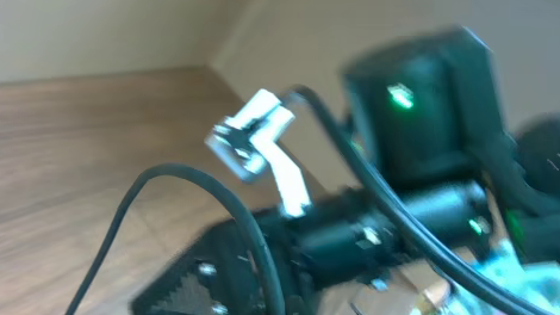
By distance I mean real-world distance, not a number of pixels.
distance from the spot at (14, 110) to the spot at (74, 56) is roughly 14.5 cm
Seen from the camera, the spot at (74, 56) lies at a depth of 68.7 cm.
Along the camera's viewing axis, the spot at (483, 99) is 18.5 cm out.
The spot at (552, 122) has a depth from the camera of 20.6 cm.
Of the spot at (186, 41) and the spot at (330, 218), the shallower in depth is the spot at (330, 218).
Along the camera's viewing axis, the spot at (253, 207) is 77.2 cm out.
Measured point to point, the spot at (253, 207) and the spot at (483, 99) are 61.9 cm apart.
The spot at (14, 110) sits 59.9 cm from the camera.
